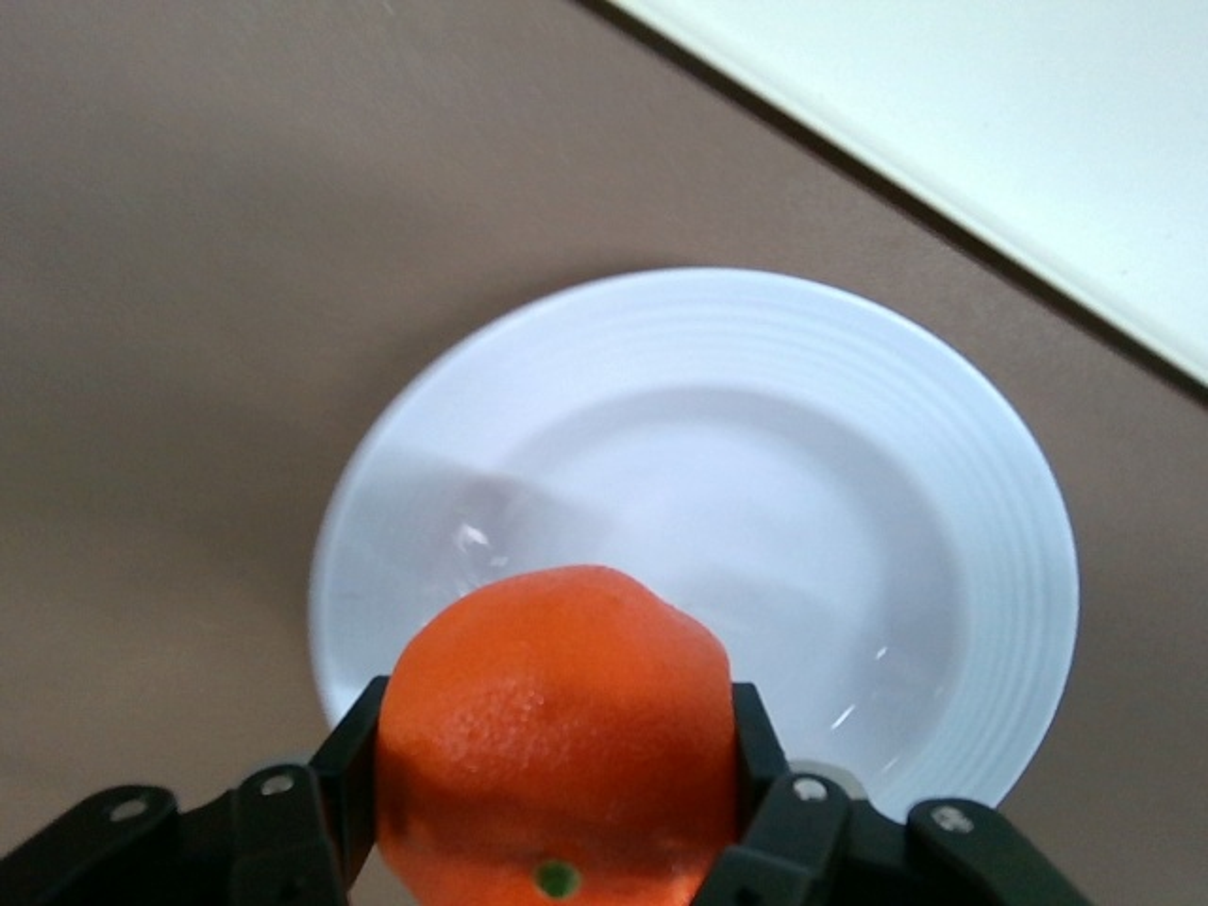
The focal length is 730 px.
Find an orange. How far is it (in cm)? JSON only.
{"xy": [555, 727], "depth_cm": 12.0}
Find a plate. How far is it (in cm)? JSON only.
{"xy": [752, 442], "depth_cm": 21.1}
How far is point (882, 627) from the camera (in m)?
0.23
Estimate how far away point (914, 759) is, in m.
0.24
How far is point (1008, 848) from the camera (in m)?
0.10
